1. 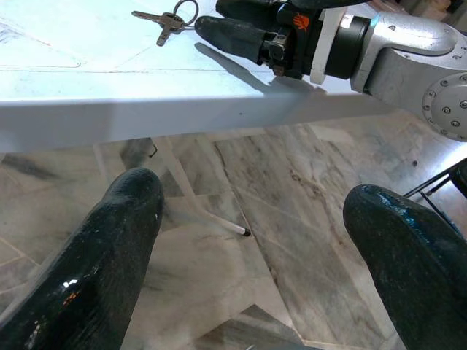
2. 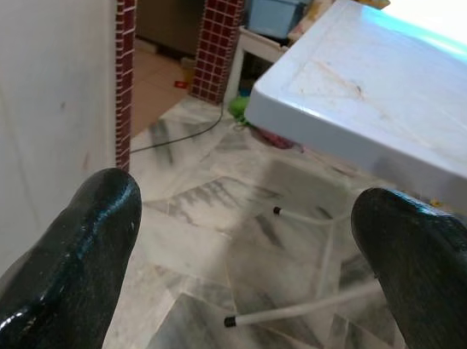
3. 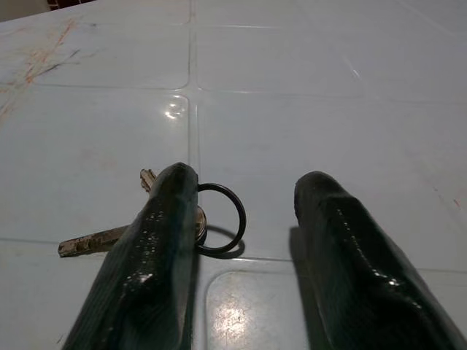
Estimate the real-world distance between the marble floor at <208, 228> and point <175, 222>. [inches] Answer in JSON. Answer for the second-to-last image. {"result_in": 4.3}
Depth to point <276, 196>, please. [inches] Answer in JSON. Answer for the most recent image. {"result_in": 5.0}
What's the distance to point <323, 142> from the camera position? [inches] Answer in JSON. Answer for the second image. {"result_in": 15.2}
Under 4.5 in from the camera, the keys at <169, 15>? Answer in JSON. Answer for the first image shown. {"result": false}
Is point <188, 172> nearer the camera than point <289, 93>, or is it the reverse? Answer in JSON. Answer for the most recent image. {"result": "point <188, 172>"}
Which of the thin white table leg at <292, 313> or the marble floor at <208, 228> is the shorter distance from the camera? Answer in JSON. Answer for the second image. {"result": "thin white table leg"}
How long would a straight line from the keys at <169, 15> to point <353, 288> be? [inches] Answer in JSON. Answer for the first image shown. {"result_in": 42.4}
